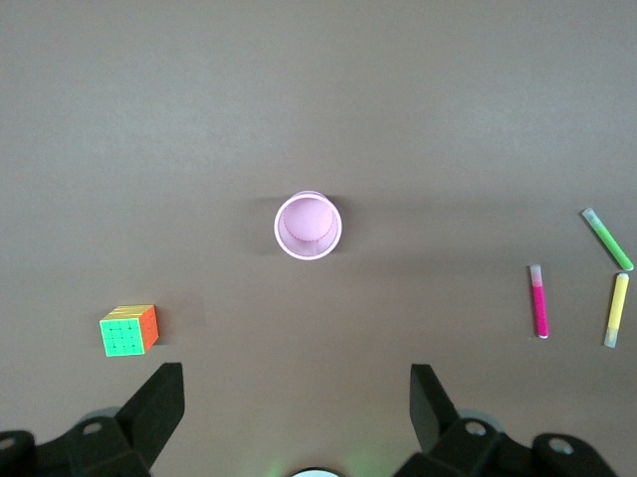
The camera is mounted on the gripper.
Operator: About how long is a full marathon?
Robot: About 42 kilometres
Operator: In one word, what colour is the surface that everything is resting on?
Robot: Grey
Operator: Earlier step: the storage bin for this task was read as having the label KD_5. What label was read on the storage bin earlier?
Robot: The storage bin's label was KD_5.
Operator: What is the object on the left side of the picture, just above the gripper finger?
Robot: It is a colourful puzzle cube.
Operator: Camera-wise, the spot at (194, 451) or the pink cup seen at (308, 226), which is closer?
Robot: The pink cup seen at (308, 226).
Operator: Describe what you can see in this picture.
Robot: A pink cup, a colourful puzzle cube and three bright marker-like sticks are spread out on a plain grey surface, with dark gripper fingers at the bottom edge.
